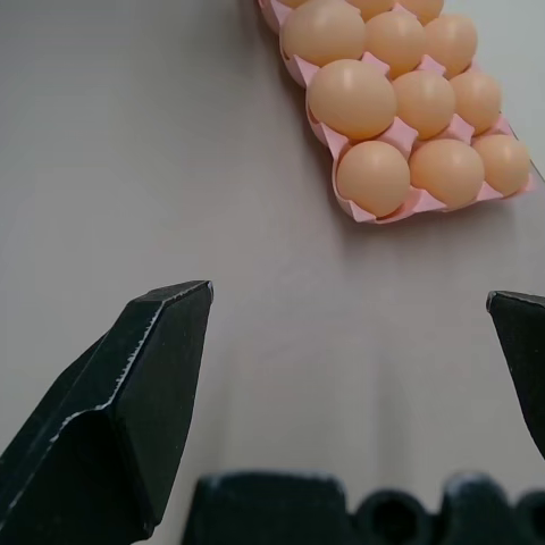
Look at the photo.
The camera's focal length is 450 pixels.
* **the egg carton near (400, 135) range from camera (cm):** 24.7
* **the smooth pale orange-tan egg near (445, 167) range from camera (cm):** 24.4
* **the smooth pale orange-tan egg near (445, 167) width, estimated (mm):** 41
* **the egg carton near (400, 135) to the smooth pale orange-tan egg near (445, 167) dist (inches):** 1.2
